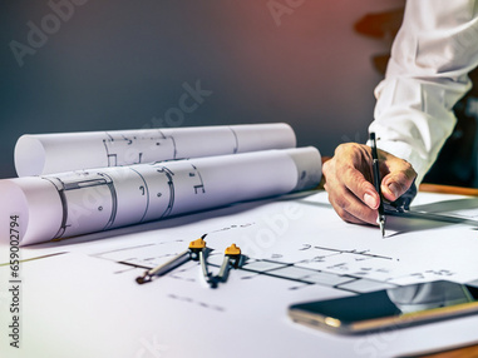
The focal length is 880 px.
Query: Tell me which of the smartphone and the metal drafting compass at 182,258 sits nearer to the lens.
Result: The smartphone is nearer.
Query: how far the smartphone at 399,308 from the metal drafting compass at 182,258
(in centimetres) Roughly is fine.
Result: The distance is about 21cm.
